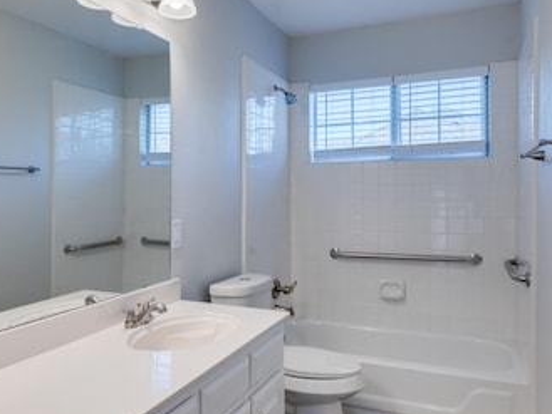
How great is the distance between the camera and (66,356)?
1.33 meters

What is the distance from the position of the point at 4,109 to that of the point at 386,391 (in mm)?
2370

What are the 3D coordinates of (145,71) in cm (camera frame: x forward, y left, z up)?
(189, 55, 57)

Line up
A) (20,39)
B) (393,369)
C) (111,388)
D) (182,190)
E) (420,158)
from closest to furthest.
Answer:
(111,388), (20,39), (182,190), (393,369), (420,158)

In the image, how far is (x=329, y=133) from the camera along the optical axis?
3.36 m

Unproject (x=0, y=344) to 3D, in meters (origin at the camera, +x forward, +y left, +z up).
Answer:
(1.22, 0.76, -0.38)

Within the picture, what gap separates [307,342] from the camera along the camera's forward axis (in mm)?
3258

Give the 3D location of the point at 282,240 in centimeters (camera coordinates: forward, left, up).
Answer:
(326, -4, -23)

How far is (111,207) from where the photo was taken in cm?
179

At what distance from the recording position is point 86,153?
1.64m

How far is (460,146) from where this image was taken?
3.06 metres

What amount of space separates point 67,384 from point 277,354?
2.92 feet

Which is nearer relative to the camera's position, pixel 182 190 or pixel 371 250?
pixel 182 190

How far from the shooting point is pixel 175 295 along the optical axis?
80.4 inches

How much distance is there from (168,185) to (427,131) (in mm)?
1899

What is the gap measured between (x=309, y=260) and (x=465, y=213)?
1082mm

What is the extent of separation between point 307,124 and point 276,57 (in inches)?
20.8

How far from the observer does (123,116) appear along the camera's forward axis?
6.00 ft

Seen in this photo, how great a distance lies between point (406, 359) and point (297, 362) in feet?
3.40

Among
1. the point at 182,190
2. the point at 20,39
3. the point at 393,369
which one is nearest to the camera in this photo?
the point at 20,39

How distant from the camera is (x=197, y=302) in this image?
2094 millimetres

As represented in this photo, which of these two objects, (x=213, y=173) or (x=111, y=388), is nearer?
(x=111, y=388)

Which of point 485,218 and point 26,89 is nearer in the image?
point 26,89
